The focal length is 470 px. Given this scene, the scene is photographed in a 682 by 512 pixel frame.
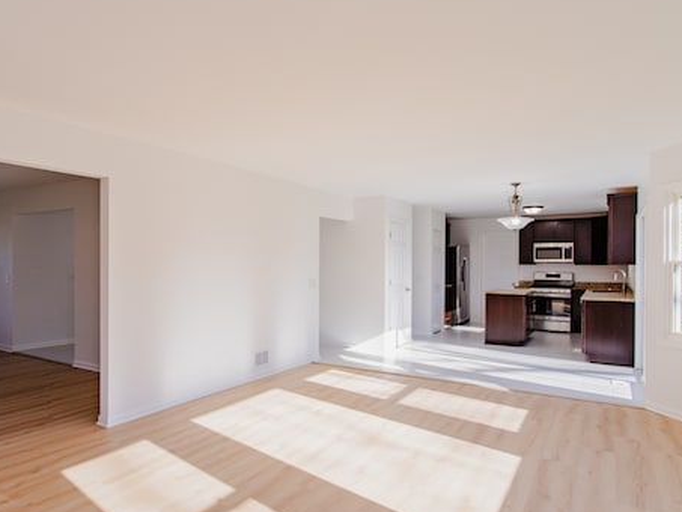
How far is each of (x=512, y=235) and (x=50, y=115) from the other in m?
9.31

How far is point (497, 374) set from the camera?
5.84 metres

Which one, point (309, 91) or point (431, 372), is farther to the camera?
point (431, 372)

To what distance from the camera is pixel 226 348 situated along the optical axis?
5.13m

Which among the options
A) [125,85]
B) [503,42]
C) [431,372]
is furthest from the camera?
[431,372]

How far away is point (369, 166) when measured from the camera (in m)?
5.24

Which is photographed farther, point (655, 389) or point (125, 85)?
point (655, 389)

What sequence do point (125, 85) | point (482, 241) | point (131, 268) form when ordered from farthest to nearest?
point (482, 241) → point (131, 268) → point (125, 85)

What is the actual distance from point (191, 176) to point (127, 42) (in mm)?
2425

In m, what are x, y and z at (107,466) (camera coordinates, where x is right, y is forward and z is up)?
(-1.60, 3.15, -1.44)

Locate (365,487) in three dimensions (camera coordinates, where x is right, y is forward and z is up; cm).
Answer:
(15, 292, -145)

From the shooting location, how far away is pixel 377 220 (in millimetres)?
7436

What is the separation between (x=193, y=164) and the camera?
4733 mm

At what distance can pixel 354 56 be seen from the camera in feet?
8.20

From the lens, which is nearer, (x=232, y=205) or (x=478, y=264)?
(x=232, y=205)

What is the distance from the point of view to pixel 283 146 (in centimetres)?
437

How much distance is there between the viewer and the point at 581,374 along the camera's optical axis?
5.90m

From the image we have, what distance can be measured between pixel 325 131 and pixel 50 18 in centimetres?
212

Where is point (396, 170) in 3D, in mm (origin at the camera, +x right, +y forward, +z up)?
(637, 5512, 972)

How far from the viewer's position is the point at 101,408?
13.0ft

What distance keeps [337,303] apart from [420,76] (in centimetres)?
533

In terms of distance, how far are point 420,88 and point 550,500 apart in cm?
259

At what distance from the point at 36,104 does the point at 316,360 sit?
446 centimetres
